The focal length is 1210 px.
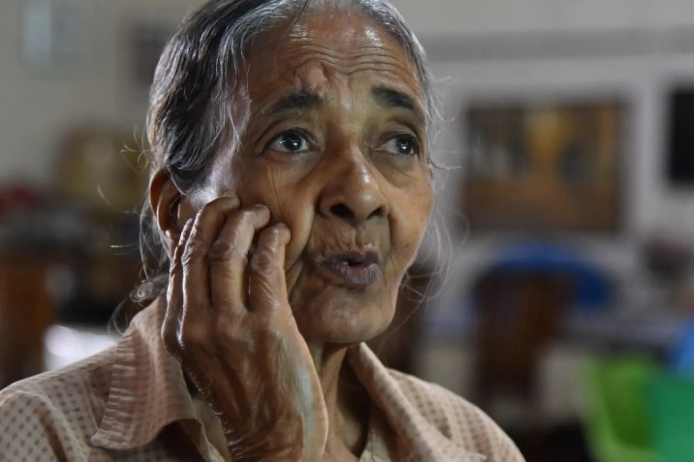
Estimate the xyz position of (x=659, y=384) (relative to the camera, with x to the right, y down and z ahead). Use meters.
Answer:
(1.06, 0.52, 4.08)

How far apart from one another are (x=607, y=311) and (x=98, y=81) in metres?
3.18

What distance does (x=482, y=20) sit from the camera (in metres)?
8.63

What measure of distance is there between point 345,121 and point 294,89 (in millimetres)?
61

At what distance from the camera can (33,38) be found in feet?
21.9

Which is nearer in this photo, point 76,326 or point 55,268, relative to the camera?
point 55,268

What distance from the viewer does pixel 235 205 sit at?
3.75 feet

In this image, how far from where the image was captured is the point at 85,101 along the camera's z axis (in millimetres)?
6987

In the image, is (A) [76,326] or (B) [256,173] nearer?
(B) [256,173]

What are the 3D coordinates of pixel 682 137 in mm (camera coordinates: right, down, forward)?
(2150, -599, 7728)

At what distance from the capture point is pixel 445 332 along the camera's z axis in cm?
728

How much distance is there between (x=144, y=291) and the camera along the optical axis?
139 cm

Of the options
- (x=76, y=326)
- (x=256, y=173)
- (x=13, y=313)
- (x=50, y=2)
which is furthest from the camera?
(x=50, y=2)

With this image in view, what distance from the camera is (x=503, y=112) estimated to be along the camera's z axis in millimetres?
8566

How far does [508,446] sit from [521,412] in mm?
5106

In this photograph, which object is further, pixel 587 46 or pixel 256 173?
pixel 587 46

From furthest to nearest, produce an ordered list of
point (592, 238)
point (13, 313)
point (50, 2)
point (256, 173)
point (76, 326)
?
point (592, 238) → point (50, 2) → point (76, 326) → point (13, 313) → point (256, 173)

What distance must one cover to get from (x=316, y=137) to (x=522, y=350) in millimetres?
5013

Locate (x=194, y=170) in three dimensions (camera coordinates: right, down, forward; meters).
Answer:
(-0.16, -0.06, 1.25)

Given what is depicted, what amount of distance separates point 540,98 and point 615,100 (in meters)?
0.56

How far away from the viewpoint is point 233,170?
47.4 inches

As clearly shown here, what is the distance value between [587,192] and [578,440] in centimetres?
251

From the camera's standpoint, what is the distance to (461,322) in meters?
7.30
